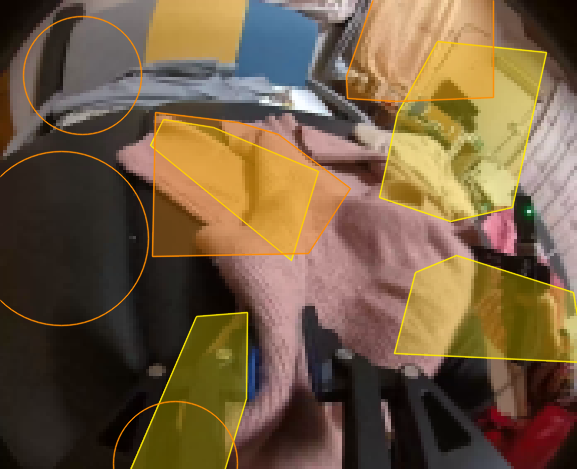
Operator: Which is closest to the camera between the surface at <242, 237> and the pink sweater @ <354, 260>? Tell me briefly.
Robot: The surface at <242, 237> is closer.
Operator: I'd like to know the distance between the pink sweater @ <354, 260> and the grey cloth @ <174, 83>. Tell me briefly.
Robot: 77.8 cm
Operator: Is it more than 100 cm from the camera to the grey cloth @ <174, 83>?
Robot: no
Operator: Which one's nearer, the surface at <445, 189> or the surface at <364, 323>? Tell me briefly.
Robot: The surface at <364, 323>, it seems.
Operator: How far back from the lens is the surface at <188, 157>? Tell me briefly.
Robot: The depth is 21.4 cm.
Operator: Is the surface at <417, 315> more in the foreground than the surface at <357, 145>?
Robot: yes
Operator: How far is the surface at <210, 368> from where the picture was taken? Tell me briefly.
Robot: Maybe 6.8 cm.
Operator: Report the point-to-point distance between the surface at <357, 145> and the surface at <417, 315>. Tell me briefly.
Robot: Just about 29.3 cm.
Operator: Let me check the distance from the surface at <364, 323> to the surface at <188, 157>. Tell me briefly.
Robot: Close to 23.4 cm.
